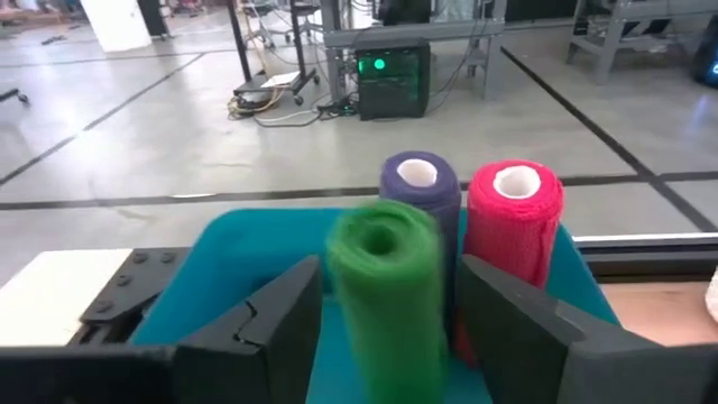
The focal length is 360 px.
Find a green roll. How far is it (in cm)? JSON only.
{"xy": [383, 248], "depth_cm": 10.0}
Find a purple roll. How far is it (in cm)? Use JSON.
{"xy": [420, 181], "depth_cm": 15.1}
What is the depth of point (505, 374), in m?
0.078
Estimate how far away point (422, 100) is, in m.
2.467
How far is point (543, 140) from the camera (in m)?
2.090
